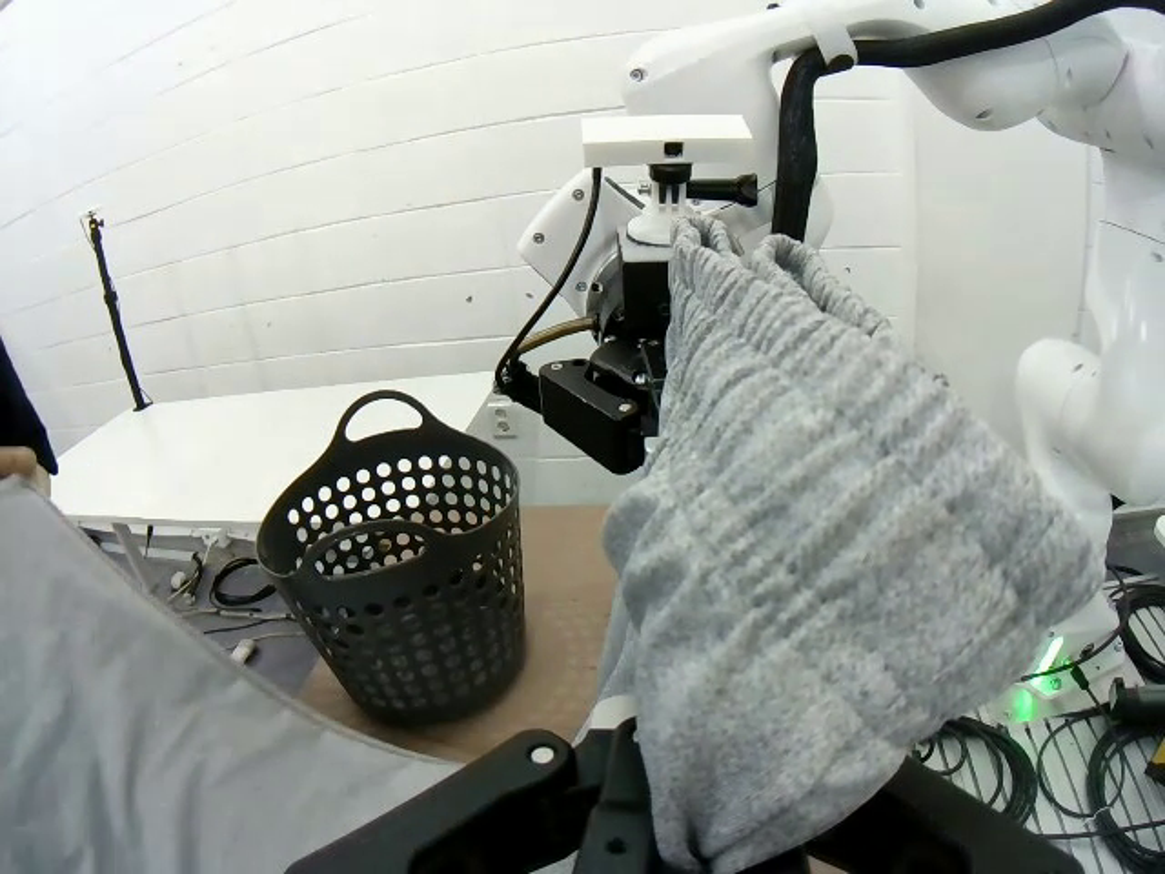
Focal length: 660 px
Assuming the camera doesn't move, which way should the pale grey cloth @ x=843, y=563 be pushed sideways so it sits in the horizontal centre of the image? -> left
Is the black basket @ x=419, y=487 too wide for fingers limited to a 8 inches opening? -> yes
Which side of the image would the black basket @ x=419, y=487 move toward on its way to the pale grey cloth @ x=843, y=563, the left or the right? -> right
